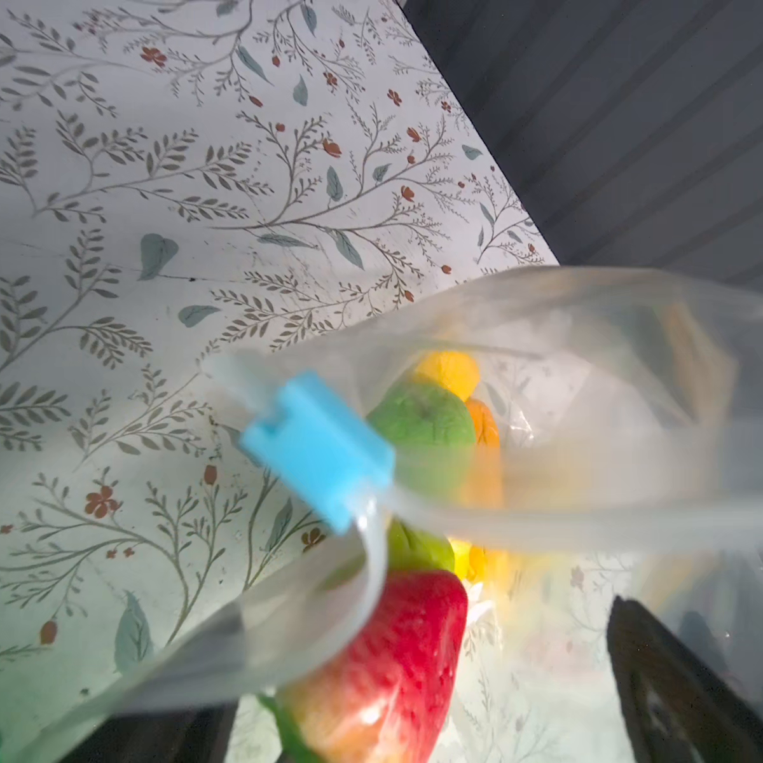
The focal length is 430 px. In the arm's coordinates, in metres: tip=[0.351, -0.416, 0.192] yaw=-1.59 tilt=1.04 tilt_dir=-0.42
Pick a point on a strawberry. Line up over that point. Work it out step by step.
Strawberry: at (391, 660)
Spot straight below the gripper: (241, 617)
Offset right in the picture ≈ 0.013 m
Offset up in the picture ≈ -0.010 m
Picture right, in the arm's axes = (cos(yaw), sin(yaw)) = (cos(-1.59), sin(-1.59)) = (-0.019, -1.000)
Picture up, in the arm's axes = (-sin(yaw), cos(yaw)) = (1.000, -0.019)
Move = offset right × picture right + offset up × picture up = 0.013 × (-0.019, -1.000) + (-0.010) × (1.000, -0.019) = (-0.010, -0.013) m
New position = tip + move = (0.351, -0.416) + (-0.010, -0.013) = (0.341, -0.429) m
Distance to move = √((-0.010)² + (-0.013)²) = 0.016 m
Lined up already (within 0.02 m)? 0.016 < 0.02, so yes
